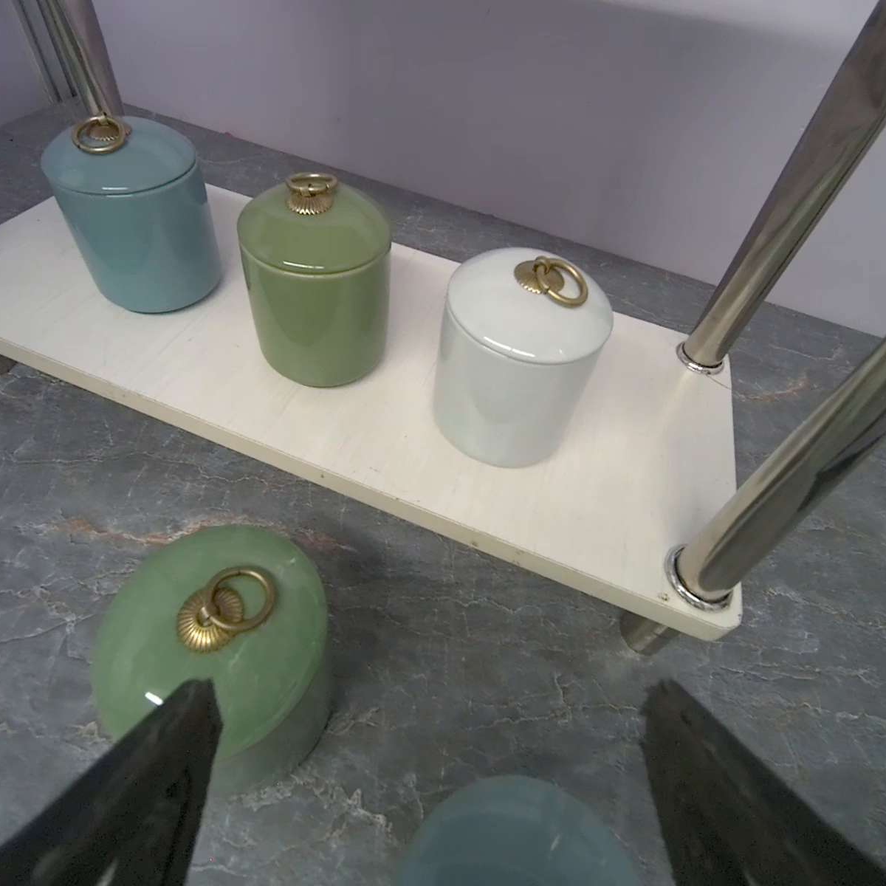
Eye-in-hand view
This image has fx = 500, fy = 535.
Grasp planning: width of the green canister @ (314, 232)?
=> About 69 mm across.
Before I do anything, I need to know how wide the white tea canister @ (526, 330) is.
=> roughly 69 mm
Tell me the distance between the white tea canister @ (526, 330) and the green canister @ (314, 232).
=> That's roughly 108 mm.
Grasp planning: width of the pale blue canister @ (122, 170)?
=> Maybe 75 mm.
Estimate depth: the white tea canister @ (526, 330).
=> Roughly 205 mm from the viewpoint.
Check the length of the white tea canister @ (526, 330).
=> It comes to about 97 mm.
